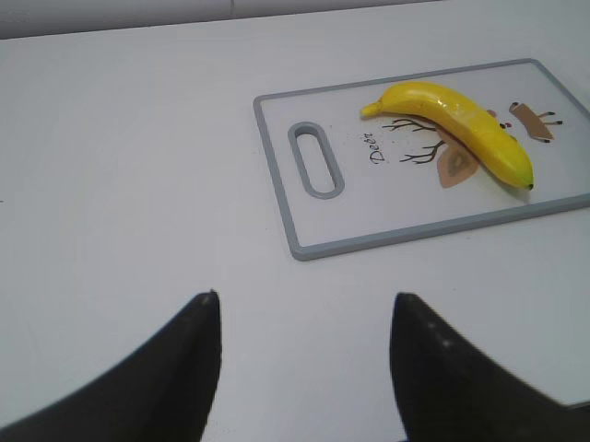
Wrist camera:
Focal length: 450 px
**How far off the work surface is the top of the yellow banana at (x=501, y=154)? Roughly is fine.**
4 cm

